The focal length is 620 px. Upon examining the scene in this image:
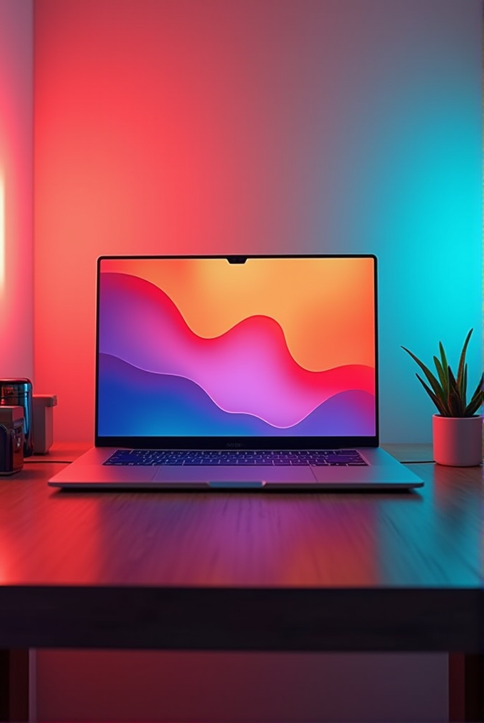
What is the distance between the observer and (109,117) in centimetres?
138

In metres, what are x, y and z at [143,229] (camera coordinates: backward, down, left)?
(-1.38, -0.29, 0.22)

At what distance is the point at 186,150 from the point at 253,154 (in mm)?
146

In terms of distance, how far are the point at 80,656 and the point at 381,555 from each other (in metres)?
1.04

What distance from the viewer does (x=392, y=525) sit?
0.70m

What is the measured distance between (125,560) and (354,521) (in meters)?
0.27

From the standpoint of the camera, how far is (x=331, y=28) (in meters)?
1.36

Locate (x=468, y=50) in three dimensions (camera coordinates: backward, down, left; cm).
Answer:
(-137, -68, -50)

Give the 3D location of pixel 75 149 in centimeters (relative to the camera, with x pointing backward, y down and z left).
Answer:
(-139, -47, 37)

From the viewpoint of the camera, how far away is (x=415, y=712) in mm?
1353

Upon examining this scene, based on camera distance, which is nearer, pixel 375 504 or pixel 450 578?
pixel 450 578

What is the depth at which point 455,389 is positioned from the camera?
3.55 ft

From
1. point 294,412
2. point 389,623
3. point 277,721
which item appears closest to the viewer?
point 389,623

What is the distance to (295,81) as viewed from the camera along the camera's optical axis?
1365mm

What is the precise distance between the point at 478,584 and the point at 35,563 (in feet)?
1.30

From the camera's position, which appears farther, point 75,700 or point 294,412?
point 75,700

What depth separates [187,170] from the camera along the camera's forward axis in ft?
4.52

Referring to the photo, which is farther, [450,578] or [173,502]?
[173,502]

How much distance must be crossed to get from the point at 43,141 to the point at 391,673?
4.61ft

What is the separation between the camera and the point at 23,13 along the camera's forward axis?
1.33 meters

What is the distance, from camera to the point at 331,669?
1.36 meters

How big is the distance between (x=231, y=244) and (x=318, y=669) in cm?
95

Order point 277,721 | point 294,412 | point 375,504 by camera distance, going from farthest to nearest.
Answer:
point 277,721
point 294,412
point 375,504
